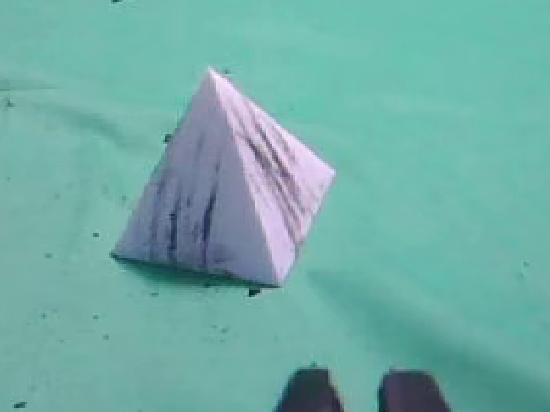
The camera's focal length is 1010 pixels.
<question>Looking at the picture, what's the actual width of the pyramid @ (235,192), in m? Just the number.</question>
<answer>0.053</answer>
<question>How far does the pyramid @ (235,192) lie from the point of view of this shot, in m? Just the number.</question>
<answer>0.310</answer>
